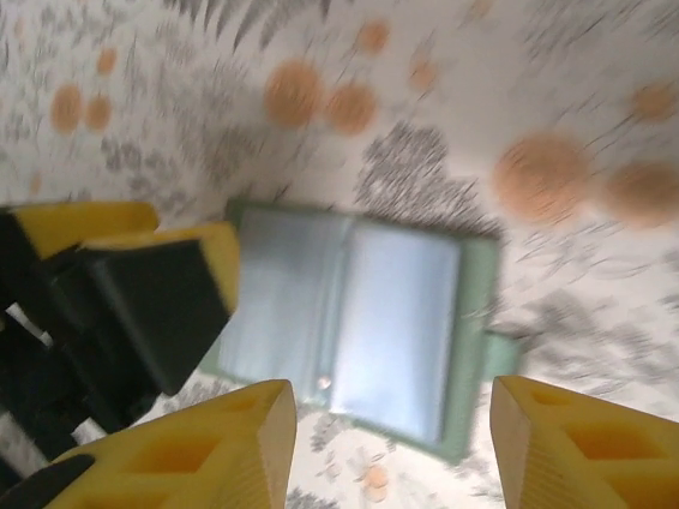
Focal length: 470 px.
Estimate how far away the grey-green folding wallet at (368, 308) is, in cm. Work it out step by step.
Actual size ~ 10.2 cm
Opposite edges: (349, 417), (383, 222)
Size in pixels = sqrt((383 - 349)**2 + (417 - 222)**2) = 198 px
Distance from the camera = focal length * actual size / size in pixels = 470 * 10.2 / 198 = 24.2 cm
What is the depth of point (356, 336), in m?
0.24
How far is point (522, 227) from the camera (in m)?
0.21
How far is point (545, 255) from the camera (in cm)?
20.5
